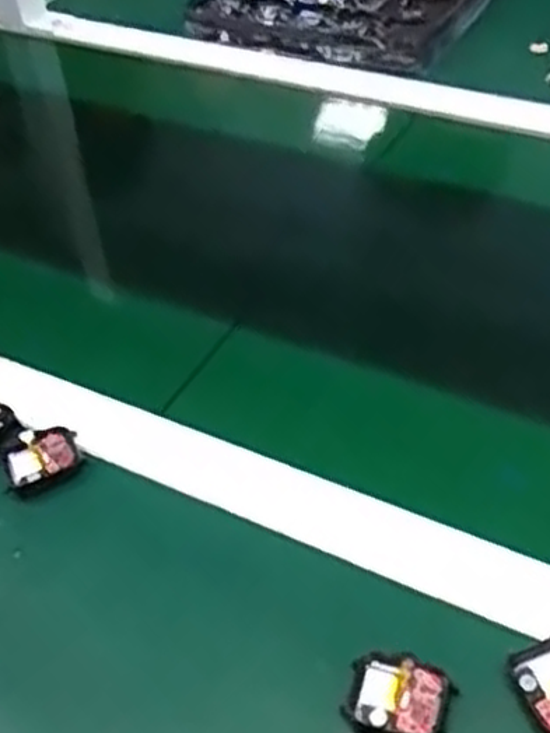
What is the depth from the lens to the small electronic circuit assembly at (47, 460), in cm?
59.5
